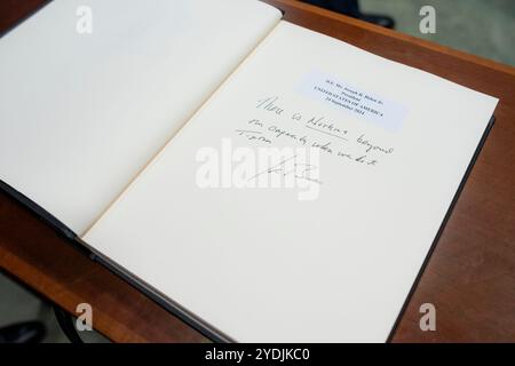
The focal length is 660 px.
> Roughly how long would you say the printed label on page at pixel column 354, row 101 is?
Around 3.8 inches
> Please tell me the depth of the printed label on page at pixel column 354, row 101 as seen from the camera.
Around 23.2 inches
